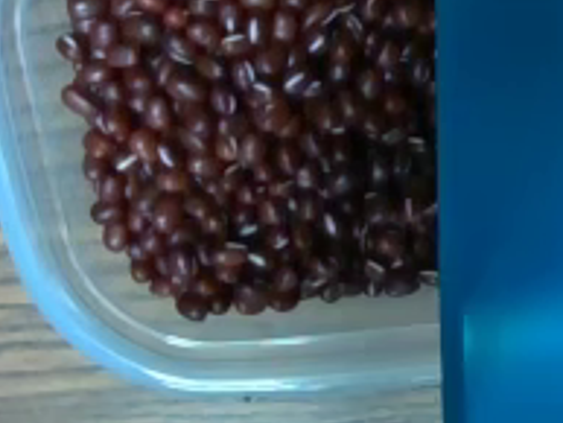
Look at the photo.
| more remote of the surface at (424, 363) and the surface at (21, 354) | the surface at (21, 354) |
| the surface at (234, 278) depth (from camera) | 22 cm |
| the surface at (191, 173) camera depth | 21 cm |
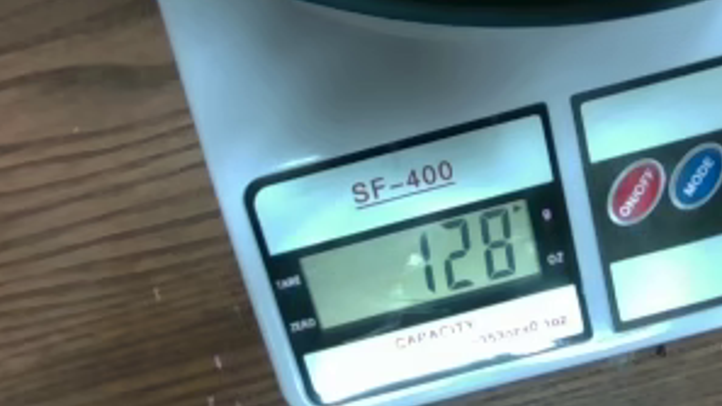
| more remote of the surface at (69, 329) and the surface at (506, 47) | the surface at (69, 329) |
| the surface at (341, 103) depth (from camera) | 17 cm |
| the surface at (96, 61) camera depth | 20 cm |
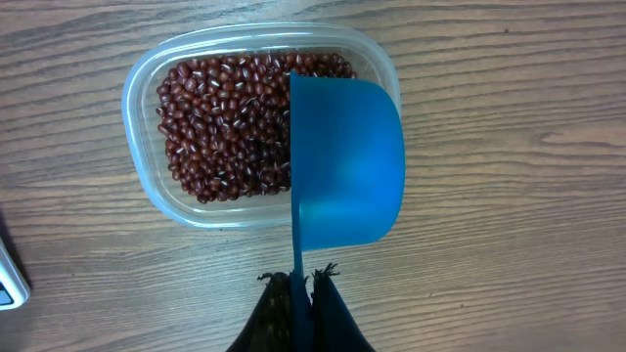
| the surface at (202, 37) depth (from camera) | 17 cm |
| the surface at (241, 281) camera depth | 31 cm |
